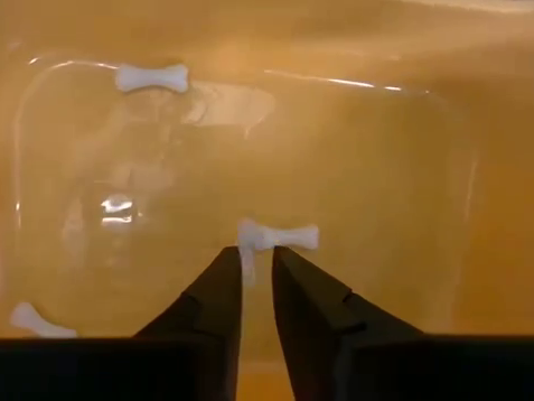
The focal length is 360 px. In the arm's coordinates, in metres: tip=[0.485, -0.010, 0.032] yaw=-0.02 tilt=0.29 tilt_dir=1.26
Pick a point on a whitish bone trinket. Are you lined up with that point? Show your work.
Whitish bone trinket: pixel (281, 235)
Spot straight below the gripper: (247, 241)
Error right in the picture ≈ 0.014 m
Error up in the picture ≈ 0.002 m
Picture right, in the arm's axes = (cos(yaw), sin(yaw)) = (cos(-0.02), sin(-0.02)) = (1.000, -0.020)
Picture up, in the arm's axes = (-sin(yaw), cos(yaw)) = (0.020, 1.000)
Move = error right · picture right + error up · picture up = 0.014 · (1.000, -0.020) + 0.002 · (0.020, 1.000) = (0.014, 0.002) m
New position = tip + move = (0.485, -0.010) + (0.014, 0.002) = (0.499, -0.008) m
Distance to move = √(0.014² + 0.002²) = 0.014 m
Lined up (within 0.02 m)? 0.014 < 0.02, so yes
